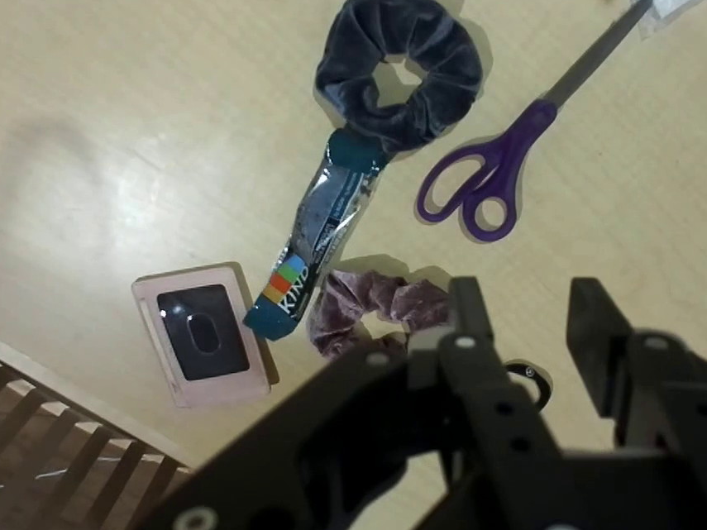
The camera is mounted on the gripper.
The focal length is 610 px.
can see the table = True.
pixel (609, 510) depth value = 8.1 centimeters.
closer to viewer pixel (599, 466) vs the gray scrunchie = Pixel (599, 466).
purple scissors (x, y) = (532, 125)
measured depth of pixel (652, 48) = 37.3 centimeters.
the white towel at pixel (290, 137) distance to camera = Not in this picture.
